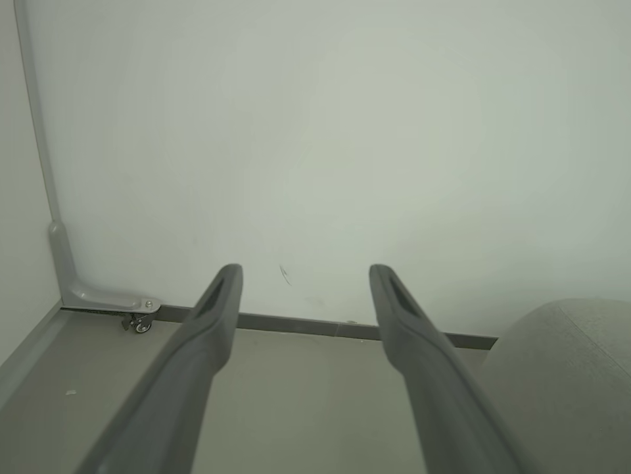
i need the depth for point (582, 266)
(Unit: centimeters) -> around 83.1 centimeters
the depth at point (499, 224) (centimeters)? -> around 75.9 centimeters
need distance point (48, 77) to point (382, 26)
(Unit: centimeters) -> around 60.8 centimeters
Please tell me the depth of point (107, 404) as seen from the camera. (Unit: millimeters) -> around 580 millimeters
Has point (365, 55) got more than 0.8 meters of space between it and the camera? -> nope
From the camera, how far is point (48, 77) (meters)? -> around 0.567 meters
